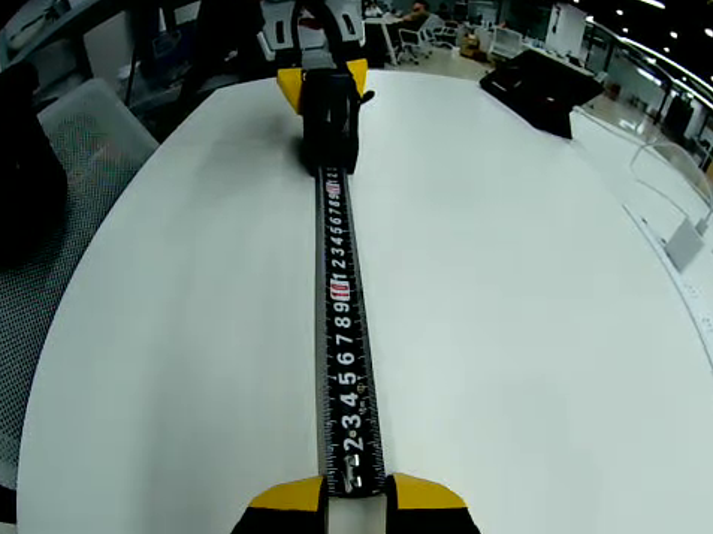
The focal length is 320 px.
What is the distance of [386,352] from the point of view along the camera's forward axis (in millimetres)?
158

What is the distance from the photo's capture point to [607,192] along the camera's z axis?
11.85 inches

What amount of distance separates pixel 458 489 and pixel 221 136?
0.412m

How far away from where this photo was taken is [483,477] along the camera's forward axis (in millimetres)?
114

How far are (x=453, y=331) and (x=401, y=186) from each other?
13.8 centimetres

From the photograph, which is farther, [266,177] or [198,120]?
[198,120]

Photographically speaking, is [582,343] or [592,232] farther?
[592,232]

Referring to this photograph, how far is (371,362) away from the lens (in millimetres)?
148

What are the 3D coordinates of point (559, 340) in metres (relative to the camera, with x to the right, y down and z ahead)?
(0.126, 0.040, 0.164)

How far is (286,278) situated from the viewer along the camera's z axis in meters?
0.190

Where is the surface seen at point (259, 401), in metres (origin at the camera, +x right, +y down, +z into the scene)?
(-0.048, 0.064, 0.139)

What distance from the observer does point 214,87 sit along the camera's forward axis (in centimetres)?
93.0

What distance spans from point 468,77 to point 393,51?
3.255 feet

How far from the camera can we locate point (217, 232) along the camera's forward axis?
221mm

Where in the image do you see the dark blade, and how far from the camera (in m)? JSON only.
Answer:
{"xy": [341, 329], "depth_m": 0.158}

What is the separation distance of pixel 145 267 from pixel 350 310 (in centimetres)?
16.0

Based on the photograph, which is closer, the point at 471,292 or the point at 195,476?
the point at 195,476

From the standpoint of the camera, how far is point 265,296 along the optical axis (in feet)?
0.593
